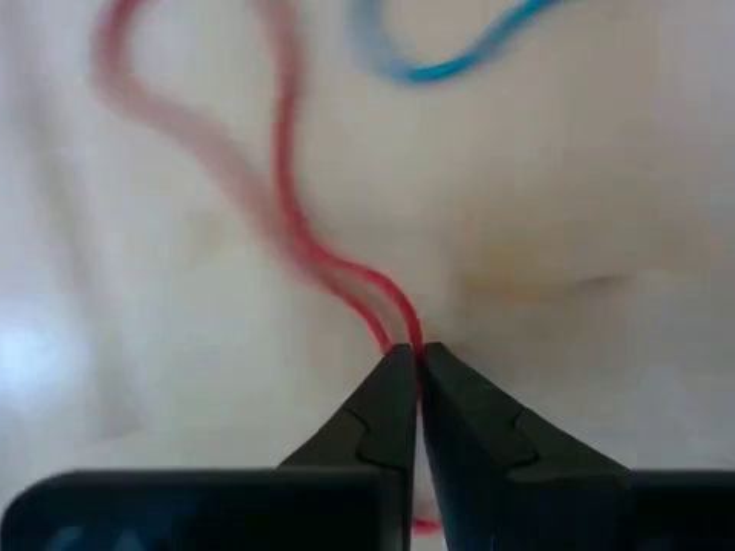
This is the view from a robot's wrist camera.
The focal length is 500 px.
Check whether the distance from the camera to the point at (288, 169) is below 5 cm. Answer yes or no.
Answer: No
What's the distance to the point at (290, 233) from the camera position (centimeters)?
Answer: 12.0
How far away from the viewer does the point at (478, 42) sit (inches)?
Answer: 4.0
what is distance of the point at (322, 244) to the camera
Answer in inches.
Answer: 4.7
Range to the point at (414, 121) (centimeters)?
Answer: 10.9
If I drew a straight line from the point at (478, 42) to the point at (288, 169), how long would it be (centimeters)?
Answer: 5.0
